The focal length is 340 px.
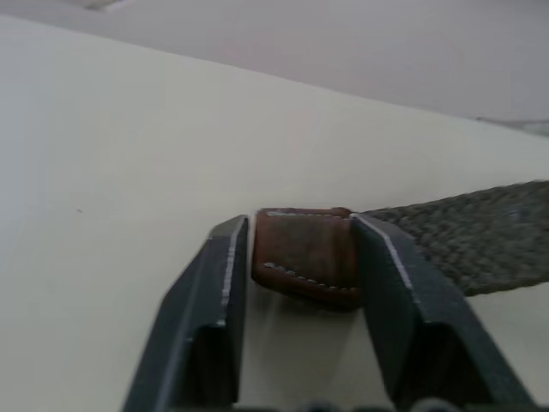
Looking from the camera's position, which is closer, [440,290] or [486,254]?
[440,290]

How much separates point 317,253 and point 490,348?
4.8 centimetres

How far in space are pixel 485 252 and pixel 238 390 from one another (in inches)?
2.98

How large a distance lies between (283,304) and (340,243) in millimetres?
27

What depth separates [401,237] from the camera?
7.8 centimetres

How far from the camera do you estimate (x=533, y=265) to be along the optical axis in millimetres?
98

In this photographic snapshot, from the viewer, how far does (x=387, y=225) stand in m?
0.086

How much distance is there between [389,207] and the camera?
121mm

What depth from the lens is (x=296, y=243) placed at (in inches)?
3.94

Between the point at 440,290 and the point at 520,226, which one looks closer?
the point at 440,290

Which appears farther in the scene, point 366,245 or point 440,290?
point 366,245

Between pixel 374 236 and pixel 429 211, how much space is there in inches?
1.53

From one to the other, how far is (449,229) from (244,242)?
0.060 m

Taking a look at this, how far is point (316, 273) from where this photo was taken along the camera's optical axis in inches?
3.77

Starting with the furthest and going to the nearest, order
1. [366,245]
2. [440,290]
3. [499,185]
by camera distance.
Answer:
[499,185], [366,245], [440,290]

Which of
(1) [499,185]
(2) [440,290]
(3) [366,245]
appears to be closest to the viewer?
(2) [440,290]

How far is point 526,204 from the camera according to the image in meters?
0.105

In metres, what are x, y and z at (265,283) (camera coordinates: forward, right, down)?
(0.097, -0.003, 0.022)

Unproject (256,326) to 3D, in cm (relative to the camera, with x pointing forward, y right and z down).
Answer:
(10.2, -0.5, 3.6)

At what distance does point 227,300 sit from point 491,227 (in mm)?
80

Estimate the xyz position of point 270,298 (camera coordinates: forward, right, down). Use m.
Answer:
(0.108, -0.001, 0.029)

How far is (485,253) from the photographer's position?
95mm

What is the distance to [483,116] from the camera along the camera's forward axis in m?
0.151
